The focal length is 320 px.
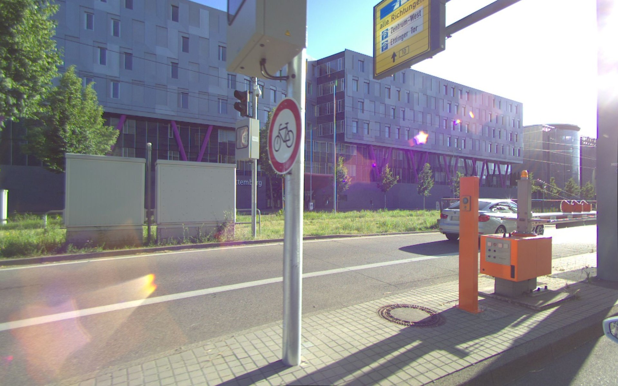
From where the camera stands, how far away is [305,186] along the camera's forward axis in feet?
176

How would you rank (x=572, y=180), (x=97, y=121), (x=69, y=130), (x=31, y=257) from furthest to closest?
(x=572, y=180), (x=97, y=121), (x=69, y=130), (x=31, y=257)

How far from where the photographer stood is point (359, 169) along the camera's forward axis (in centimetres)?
6043

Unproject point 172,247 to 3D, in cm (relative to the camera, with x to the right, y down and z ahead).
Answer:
(-353, 127, 803)

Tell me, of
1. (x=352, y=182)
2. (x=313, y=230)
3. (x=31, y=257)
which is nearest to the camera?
(x=31, y=257)

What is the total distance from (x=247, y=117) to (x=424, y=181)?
47991 mm

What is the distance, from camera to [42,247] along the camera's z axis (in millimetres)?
7148

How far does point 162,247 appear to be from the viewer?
26.0ft

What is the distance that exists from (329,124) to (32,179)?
149ft

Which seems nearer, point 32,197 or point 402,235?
point 402,235

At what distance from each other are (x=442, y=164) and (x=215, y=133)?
167 feet

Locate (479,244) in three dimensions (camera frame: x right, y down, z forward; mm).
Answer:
(2417, 679, 4568)

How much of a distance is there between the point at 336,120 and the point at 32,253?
739 cm

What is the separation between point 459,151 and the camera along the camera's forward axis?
74427 mm

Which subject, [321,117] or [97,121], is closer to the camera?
[321,117]

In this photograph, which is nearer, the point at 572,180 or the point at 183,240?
the point at 183,240

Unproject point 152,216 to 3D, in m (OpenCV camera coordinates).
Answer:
(-4.29, 0.56, 8.55)

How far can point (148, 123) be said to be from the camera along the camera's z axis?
4234cm

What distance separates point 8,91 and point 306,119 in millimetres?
8562

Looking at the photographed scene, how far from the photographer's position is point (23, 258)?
247 inches

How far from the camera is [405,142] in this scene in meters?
65.6

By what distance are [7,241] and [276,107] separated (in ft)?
29.4

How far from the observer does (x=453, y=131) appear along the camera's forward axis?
73445mm
